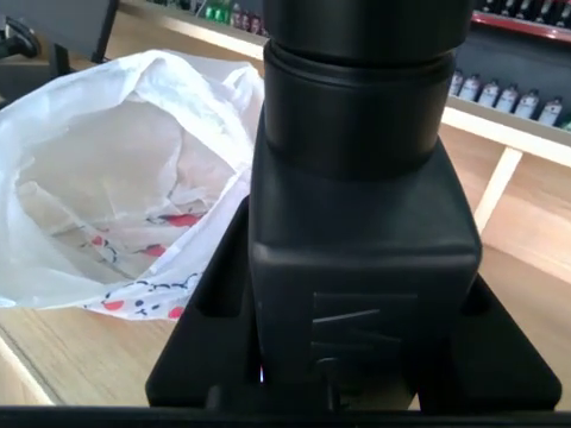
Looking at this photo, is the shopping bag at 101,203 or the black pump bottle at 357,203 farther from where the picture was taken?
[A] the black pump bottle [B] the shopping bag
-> B
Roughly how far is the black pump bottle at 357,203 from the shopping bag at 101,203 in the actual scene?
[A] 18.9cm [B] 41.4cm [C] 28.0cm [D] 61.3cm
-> B
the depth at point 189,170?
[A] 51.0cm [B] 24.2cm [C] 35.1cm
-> A
